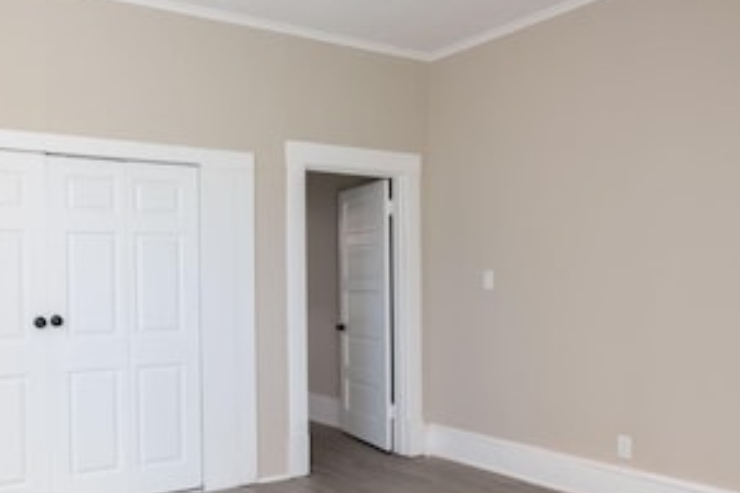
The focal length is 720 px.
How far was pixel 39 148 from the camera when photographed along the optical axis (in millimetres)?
3839

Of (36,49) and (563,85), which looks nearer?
(36,49)

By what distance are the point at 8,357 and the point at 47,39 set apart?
1762 millimetres

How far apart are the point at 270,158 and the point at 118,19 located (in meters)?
1.24

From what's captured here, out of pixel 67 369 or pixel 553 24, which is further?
pixel 553 24

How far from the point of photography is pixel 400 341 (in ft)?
17.6

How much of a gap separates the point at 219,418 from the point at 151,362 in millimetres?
571

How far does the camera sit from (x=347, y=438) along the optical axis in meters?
5.86

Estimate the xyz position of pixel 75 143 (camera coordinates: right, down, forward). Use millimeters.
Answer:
(-1675, -573, 3951)

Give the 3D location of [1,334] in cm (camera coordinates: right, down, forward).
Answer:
(-200, 48, 370)

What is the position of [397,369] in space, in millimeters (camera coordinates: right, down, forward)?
(182, 933, 5370)

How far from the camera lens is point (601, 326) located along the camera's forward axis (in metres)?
4.35

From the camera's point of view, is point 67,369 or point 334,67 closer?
point 67,369

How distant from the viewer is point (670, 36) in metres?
4.08

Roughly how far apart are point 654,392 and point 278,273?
7.65ft

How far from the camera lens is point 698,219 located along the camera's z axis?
155 inches

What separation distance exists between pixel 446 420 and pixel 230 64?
9.59 feet

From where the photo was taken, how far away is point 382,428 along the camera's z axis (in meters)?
5.46

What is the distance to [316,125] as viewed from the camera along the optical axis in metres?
4.92

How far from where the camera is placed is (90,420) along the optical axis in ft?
13.1

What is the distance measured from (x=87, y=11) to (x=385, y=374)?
3202 millimetres
